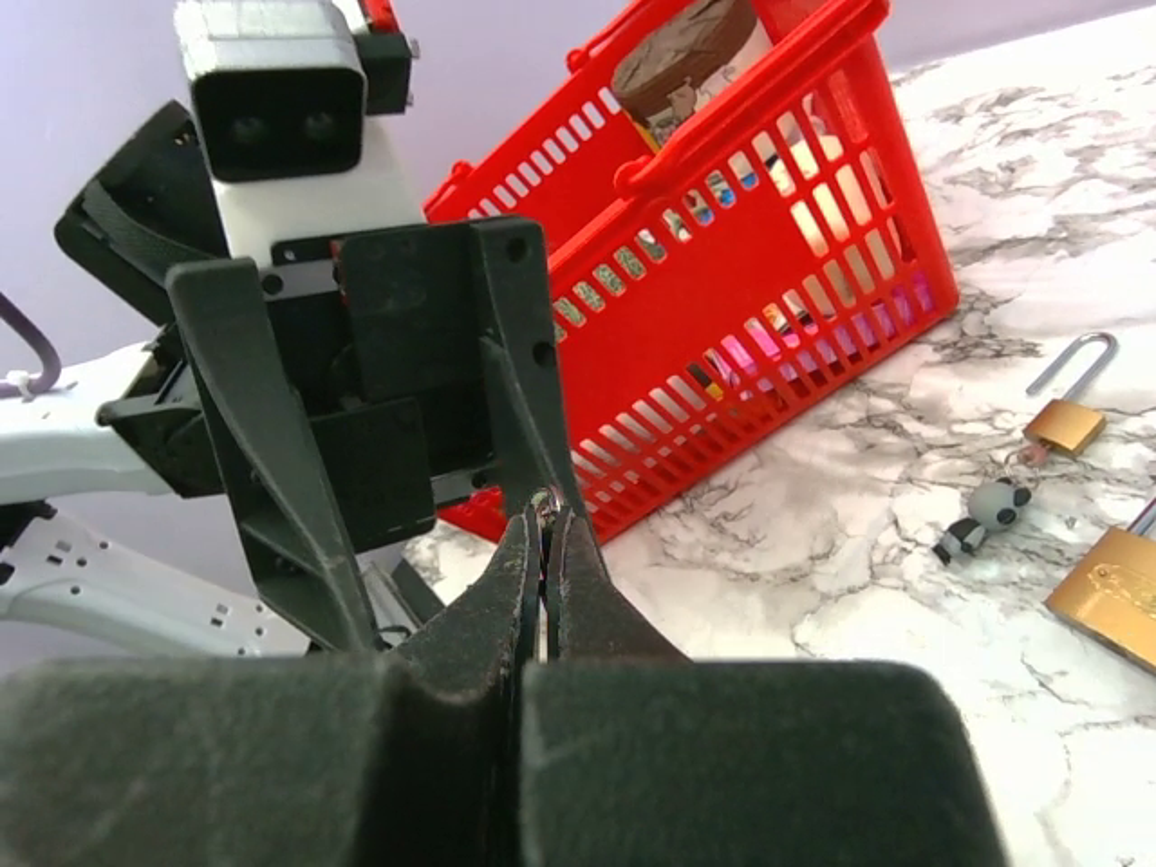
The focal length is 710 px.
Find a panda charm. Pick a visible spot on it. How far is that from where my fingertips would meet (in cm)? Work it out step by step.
Where the fingertips would meet: pixel (553, 531), depth ≈ 14.9 cm
Panda charm: pixel (997, 501), depth ≈ 37.4 cm
Forward = object depth − fingertip depth = 37.4 − 14.9 = 22.5 cm
Right of the fingertips ≈ 22.7 cm
Down from the fingertips ≈ 1.4 cm
Distance = √(forward² + right² + down²) = √(22.5² + 22.7² + 1.4²) = 32.0 cm
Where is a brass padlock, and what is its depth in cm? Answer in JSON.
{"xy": [1106, 596], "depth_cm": 32.0}
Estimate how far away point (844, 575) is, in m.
0.43
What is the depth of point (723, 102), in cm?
35.0
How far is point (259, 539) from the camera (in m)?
0.20
